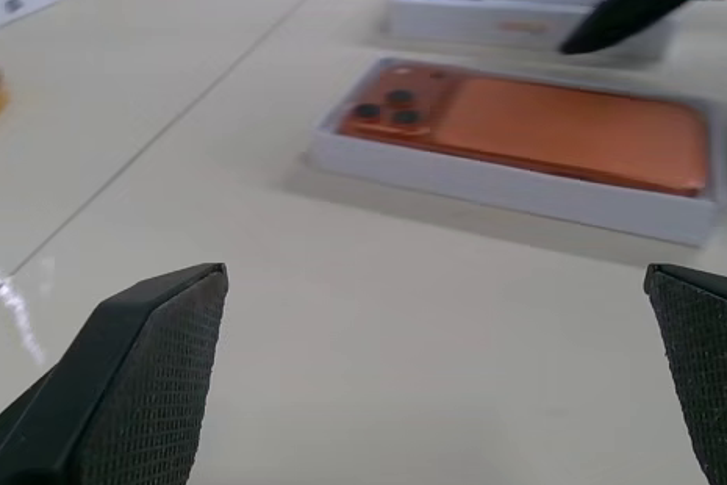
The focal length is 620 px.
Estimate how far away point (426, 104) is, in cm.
29.3
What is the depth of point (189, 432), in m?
0.085
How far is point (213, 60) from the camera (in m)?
0.398
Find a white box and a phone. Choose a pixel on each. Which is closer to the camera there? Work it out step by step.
White box: pixel (624, 210), depth ≈ 24.7 cm
Phone: pixel (476, 100), depth ≈ 29.8 cm
Comparison: 24.7 < 29.8
Answer: white box
